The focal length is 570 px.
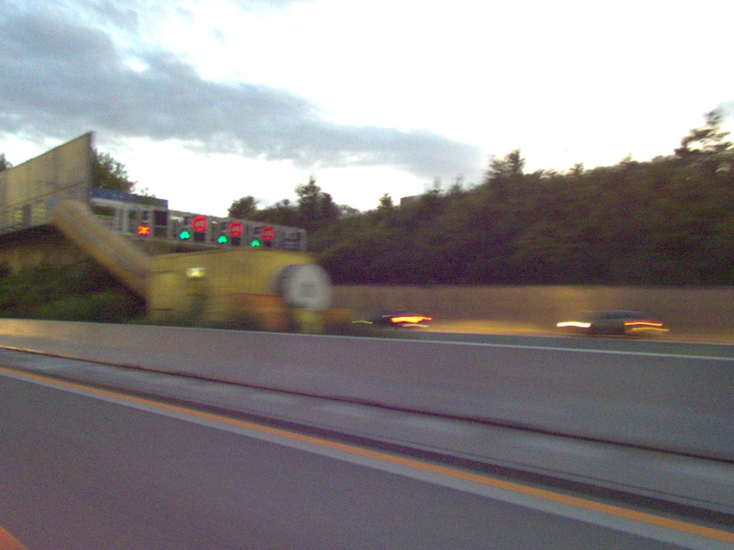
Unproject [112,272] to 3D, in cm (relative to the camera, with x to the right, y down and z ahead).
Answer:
(-1056, -12, 2372)

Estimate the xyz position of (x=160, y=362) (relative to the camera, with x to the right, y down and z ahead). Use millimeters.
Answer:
(-3847, 1590, 10610)

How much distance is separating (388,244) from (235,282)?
3694 cm

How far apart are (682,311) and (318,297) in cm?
2233

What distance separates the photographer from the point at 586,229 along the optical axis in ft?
131

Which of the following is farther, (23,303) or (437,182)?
(437,182)

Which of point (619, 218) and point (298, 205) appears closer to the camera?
point (619, 218)

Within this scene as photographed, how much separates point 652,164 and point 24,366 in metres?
43.0

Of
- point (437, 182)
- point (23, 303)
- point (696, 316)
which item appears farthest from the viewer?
point (437, 182)

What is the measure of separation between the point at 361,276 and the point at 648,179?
23.5 metres

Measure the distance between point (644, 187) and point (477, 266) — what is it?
46.5ft

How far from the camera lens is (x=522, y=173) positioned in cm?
5122

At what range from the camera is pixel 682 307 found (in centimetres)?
3078

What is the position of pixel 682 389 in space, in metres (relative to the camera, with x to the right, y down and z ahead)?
(2.79, 0.99, 5.05)

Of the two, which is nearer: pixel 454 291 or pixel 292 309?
pixel 292 309

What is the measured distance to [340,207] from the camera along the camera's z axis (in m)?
71.0

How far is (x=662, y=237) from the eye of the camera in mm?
34416

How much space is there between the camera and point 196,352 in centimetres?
1003

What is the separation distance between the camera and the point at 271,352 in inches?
346

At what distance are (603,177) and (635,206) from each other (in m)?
5.09

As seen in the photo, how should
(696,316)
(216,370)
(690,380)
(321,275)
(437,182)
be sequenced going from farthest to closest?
1. (437,182)
2. (696,316)
3. (321,275)
4. (216,370)
5. (690,380)

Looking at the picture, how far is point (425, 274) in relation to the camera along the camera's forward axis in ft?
149

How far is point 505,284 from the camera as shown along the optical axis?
40.4 metres
